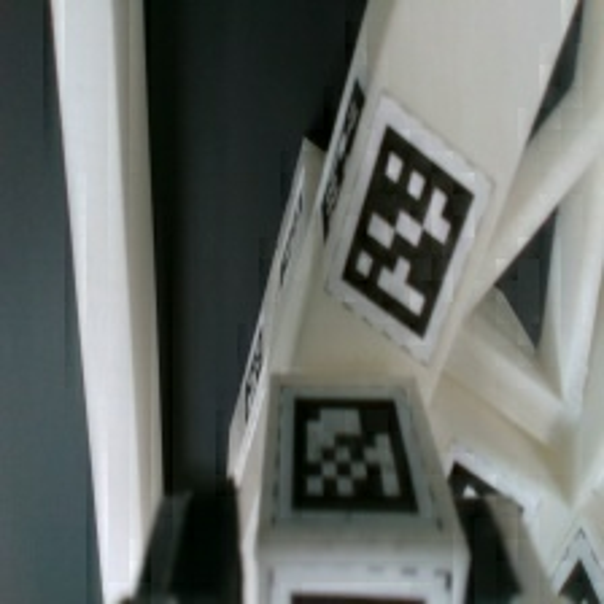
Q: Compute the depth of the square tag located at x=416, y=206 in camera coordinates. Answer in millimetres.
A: 83
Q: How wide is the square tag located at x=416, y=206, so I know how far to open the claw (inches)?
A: 1.0
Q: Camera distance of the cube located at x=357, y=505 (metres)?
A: 0.061
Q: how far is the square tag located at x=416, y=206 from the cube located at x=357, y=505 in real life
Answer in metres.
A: 0.037
